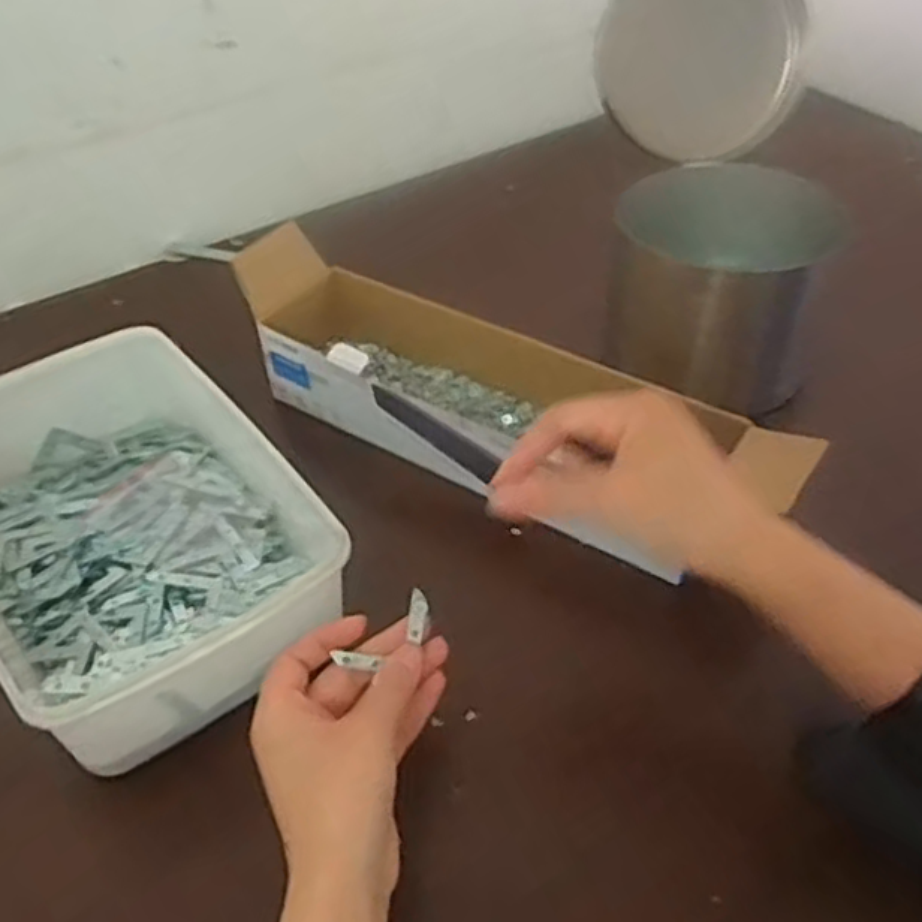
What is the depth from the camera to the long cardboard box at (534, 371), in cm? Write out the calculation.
Edges: (232, 265), (799, 496)
Real span across the line of sight ≈ 40.8 cm
Span in pixels = √((799 - 232)² + (496 - 265)²) = 612 px
Focal length ≈ 920 px
Depth = focal length × real span / span in pixels = 920 × 40.8 / 612 = 61.3 cm
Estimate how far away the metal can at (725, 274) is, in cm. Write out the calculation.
Edges: (734, 162), (736, 414)
Real span across the line of sight ≈ 18.3 cm
Span in pixels = √((736 - 734)² + (414 - 162)²) = 252 px
Depth = focal length × real span / span in pixels = 920 × 18.3 / 252 = 66.8 cm
